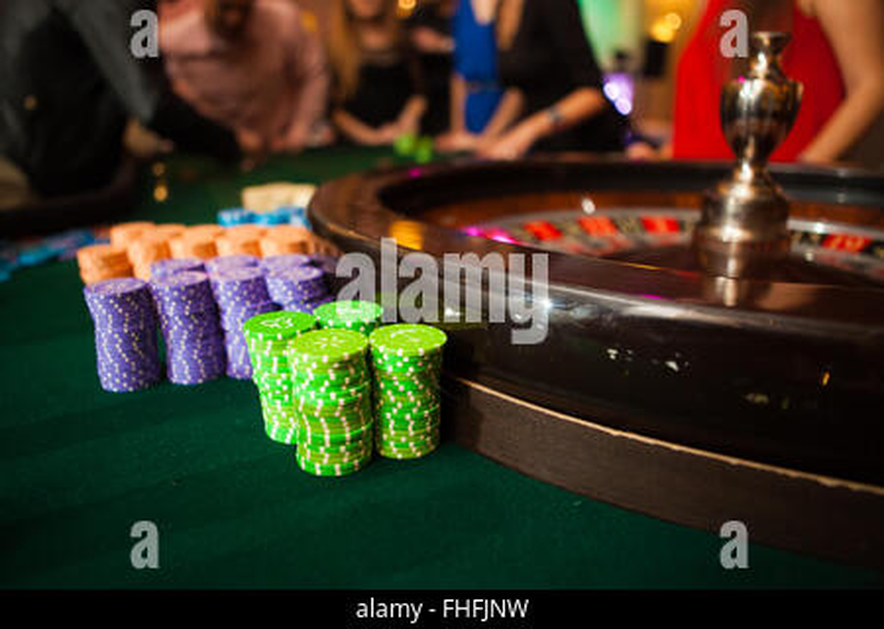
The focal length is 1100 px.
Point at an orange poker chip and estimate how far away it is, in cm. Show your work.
Pixel: (103, 262)
Opposite edges: (77, 262), (130, 264)
Size in pixels = sqrt((130 - 77)^2 + (264 - 262)^2) = 53 px
True size: about 3.8 cm
Depth = focal length * true size / size in pixels = 1100 * 3.8 / 53 = 78.9 cm
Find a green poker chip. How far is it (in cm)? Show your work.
Pixel: (407, 341)
Opposite edges: (370, 341), (446, 341)
Size in pixels = 446 - 370 = 76 px
True size: about 4.1 cm
Depth = focal length * true size / size in pixels = 1100 * 4.1 / 76 = 59.3 cm
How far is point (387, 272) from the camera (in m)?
0.621
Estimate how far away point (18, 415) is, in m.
0.641
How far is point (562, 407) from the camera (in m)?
0.567
